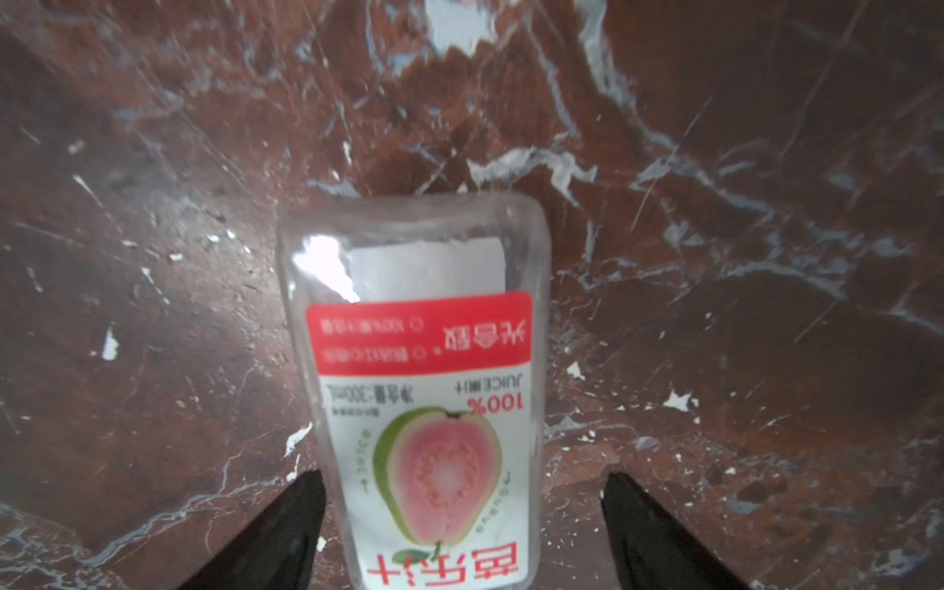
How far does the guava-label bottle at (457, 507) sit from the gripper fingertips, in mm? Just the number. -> 7
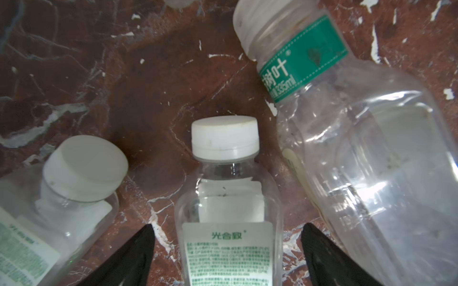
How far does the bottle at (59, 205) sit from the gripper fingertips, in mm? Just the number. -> 104
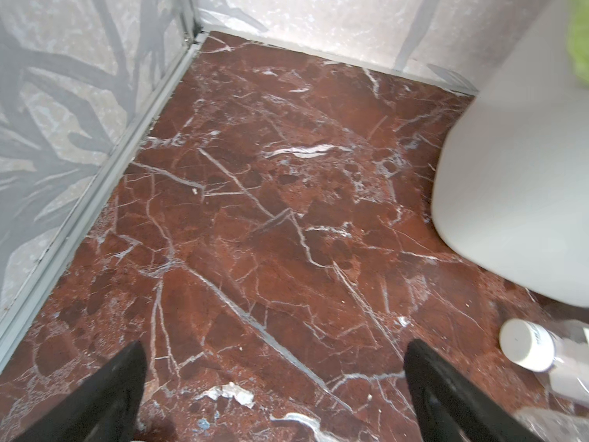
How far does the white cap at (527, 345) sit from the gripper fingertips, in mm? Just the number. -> 285
